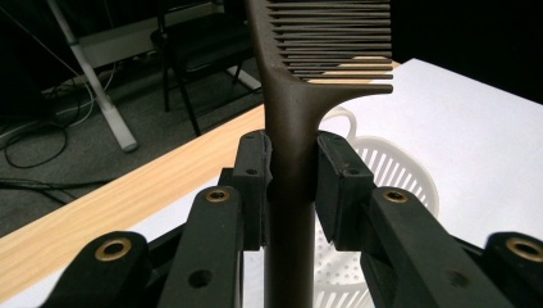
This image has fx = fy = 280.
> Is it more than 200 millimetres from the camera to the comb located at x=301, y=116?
no
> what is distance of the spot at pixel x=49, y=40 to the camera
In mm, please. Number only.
1295
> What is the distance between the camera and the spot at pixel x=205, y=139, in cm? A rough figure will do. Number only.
41
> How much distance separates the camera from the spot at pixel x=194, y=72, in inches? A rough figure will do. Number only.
41
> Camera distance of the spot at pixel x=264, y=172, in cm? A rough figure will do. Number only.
9
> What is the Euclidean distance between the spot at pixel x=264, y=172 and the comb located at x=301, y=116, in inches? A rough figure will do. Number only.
1
